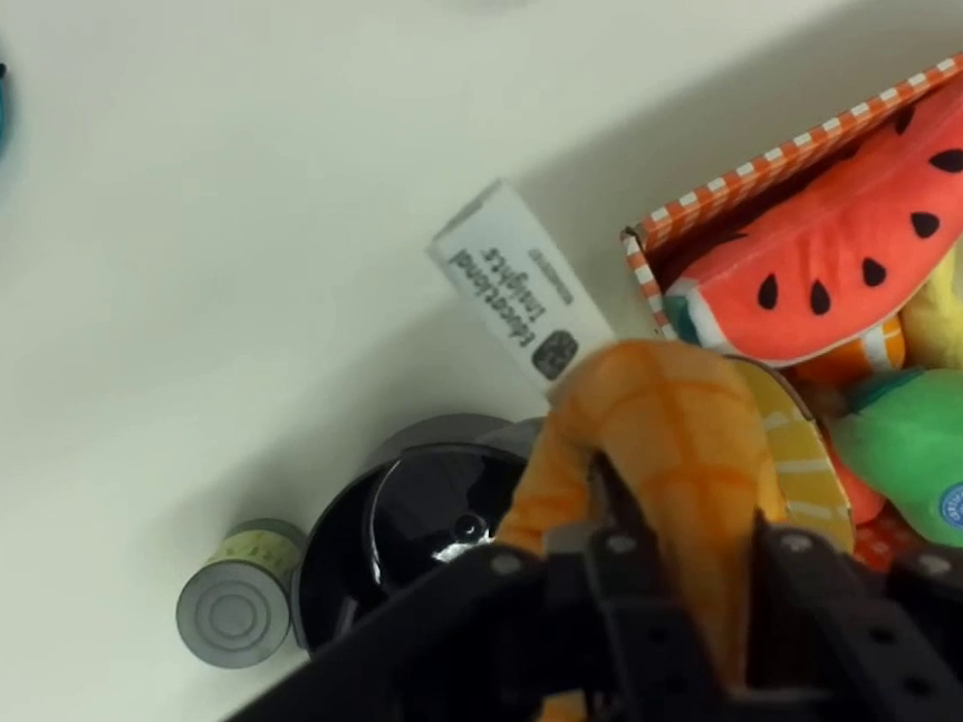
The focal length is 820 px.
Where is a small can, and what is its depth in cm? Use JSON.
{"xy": [236, 607], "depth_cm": 30.8}
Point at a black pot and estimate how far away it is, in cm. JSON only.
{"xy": [336, 547], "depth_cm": 29.4}
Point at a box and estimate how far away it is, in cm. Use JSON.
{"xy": [738, 184], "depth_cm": 26.9}
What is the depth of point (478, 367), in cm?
36.3
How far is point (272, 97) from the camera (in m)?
0.342
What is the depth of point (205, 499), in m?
0.362
